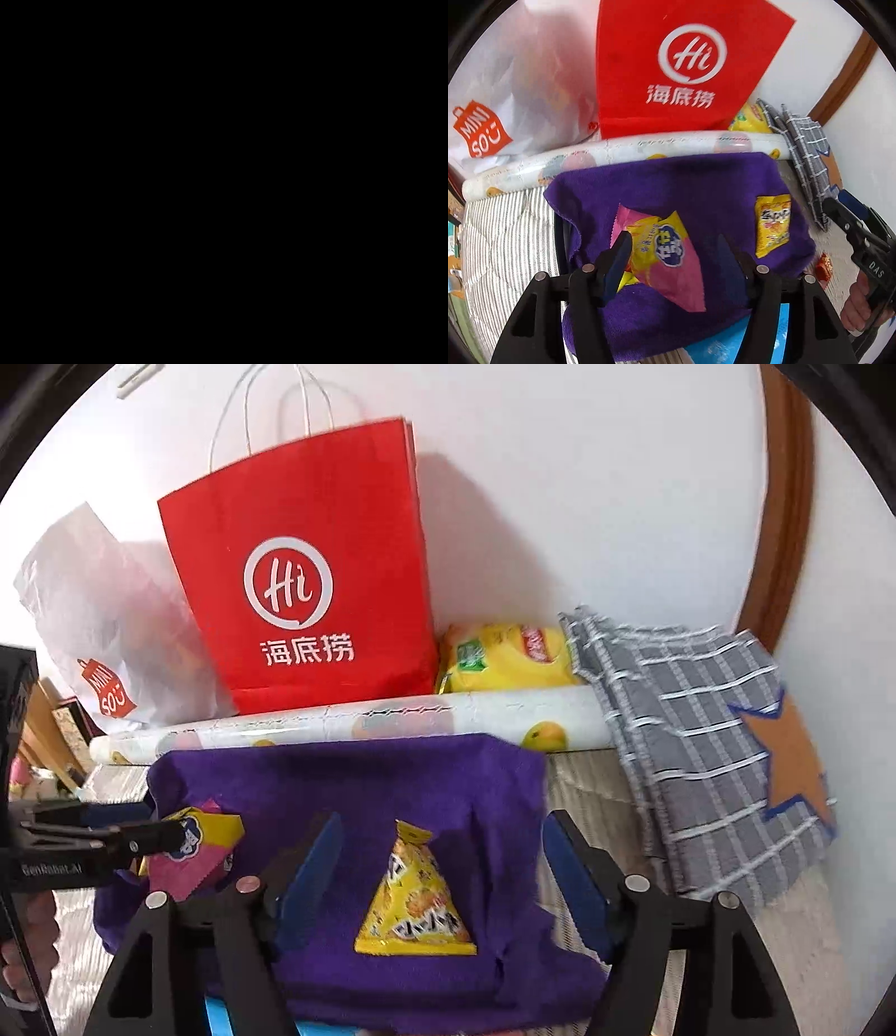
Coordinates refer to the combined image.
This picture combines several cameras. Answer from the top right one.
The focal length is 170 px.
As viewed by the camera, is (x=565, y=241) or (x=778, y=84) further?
(x=778, y=84)

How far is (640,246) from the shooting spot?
129mm

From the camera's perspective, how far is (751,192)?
0.862 ft

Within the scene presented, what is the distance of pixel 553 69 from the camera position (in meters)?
0.13

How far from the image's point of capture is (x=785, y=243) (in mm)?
228

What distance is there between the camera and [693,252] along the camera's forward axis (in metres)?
0.15

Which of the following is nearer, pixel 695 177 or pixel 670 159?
pixel 670 159

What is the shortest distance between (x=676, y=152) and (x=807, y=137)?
0.40m

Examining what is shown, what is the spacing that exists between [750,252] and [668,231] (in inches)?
5.34

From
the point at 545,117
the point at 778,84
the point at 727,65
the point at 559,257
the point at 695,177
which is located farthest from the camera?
the point at 778,84

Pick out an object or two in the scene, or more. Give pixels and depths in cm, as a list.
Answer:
- pink packet [669, 258]: 12.7 cm
- purple towel [672, 184]: 23.4 cm

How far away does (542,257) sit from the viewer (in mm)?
150

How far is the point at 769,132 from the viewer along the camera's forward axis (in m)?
0.35

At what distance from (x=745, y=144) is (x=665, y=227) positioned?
0.680 ft

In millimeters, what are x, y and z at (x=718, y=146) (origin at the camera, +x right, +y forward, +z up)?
(65, 247, 66)

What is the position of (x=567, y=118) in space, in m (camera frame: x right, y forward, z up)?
(-0.147, 0.187, 0.099)

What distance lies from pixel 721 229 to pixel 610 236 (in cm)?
14.0

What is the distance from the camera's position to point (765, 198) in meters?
0.23
